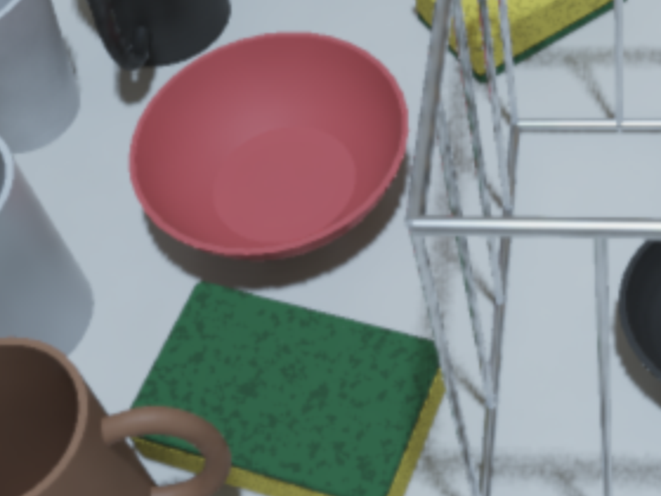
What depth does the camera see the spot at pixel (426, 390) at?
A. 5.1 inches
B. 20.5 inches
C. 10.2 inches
B
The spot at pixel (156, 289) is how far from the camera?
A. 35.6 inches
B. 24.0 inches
B
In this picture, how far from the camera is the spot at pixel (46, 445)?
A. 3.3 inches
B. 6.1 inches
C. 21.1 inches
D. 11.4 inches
C
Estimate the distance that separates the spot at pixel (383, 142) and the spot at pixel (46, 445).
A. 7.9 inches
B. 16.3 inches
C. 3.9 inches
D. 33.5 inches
A
